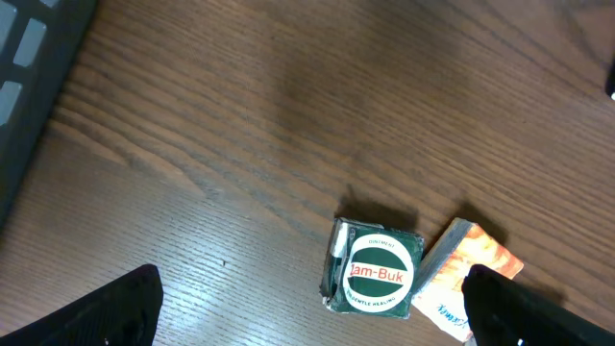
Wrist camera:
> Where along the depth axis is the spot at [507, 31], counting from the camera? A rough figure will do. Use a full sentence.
In this image, the depth of the spot at [507, 31] is roughly 25 cm.
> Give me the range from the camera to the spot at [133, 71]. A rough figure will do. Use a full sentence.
The z-distance from the camera to the spot at [133, 71] is 22 cm.
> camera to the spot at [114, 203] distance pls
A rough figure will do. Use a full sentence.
The distance between the camera and the spot at [114, 203] comes out to 23 cm.
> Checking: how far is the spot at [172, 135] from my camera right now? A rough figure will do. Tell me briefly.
The camera depth at the spot at [172, 135] is 23 cm.
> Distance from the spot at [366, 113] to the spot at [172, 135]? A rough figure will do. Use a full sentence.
The spot at [366, 113] lies at a distance from the spot at [172, 135] of about 15 cm.
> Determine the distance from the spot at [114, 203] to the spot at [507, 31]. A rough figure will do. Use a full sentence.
The spot at [114, 203] and the spot at [507, 31] sit about 33 cm from each other.
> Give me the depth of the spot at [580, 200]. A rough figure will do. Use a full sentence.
Looking through the camera, the spot at [580, 200] is about 26 cm away.
